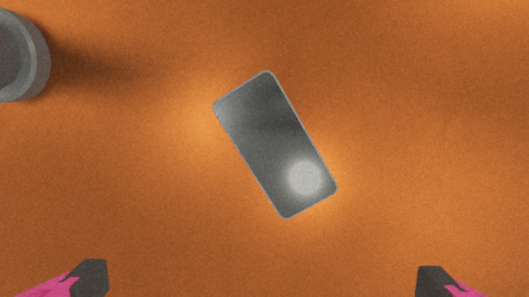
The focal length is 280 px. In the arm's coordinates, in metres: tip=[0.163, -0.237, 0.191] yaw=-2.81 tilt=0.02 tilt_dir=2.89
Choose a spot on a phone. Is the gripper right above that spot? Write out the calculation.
Phone: at (275, 144)
Spot straight below the gripper: (265, 152)
Offset right in the image ≈ 0.010 m
Offset up in the image ≈ 0.008 m
Image right, in the arm's axes = (cos(yaw), sin(yaw)) = (cos(-2.81), sin(-2.81)) = (-0.946, -0.326)
Image up, in the arm's axes = (-sin(yaw), cos(yaw)) = (0.326, -0.946)
Move = offset right * image right + offset up * image up = 0.010 * (-0.946, -0.326) + 0.008 * (0.326, -0.946) = (-0.007, -0.011) m
Goal = tip + move = (0.163, -0.237) + (-0.007, -0.011) = (0.156, -0.248) m
Length of the move = sqrt((-0.007)^2 + (-0.011)^2) = 0.013 m
Lined up (within 0.02 m)? 0.013 < 0.02, so yes
